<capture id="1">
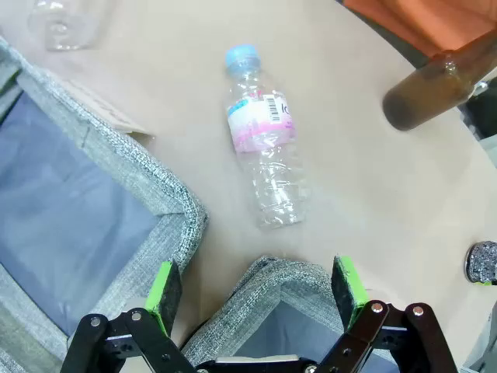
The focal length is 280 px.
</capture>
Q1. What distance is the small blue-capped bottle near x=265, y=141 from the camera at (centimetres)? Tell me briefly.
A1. It's 22.3 centimetres away.

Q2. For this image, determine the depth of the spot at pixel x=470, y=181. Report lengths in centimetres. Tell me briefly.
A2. About 31.6 centimetres from the camera.

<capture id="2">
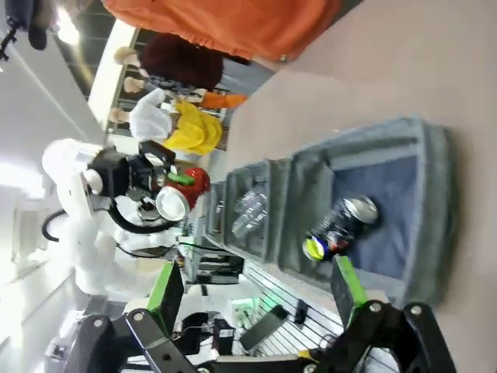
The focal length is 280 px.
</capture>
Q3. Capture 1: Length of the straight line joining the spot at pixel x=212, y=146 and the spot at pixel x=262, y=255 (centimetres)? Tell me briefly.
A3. That's roughly 11.4 centimetres.

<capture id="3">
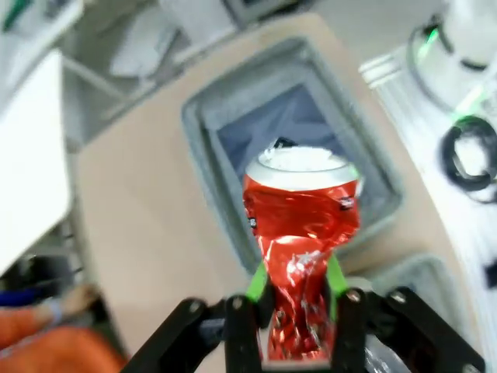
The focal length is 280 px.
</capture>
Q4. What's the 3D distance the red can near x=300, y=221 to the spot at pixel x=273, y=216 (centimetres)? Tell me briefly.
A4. Around 1.2 centimetres, point to point.

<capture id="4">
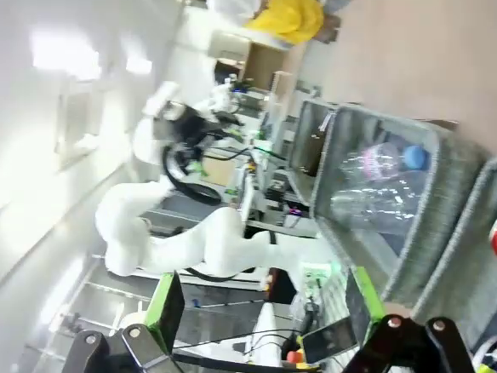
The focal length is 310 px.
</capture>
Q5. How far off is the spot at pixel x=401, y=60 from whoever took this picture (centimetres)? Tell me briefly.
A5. About 50.5 centimetres.

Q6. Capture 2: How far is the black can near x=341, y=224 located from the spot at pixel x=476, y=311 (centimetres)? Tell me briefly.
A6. Somewhere around 22.9 centimetres.

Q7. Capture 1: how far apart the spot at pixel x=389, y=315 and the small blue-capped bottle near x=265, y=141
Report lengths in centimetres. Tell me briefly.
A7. Straight line: 16.4 centimetres.

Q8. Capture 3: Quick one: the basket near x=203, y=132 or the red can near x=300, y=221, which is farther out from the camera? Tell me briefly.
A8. I'd go with the basket.

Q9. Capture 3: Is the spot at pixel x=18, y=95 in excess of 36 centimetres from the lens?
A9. Yes

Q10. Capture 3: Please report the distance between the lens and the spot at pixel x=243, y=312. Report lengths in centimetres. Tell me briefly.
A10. 10.3 centimetres from the camera.

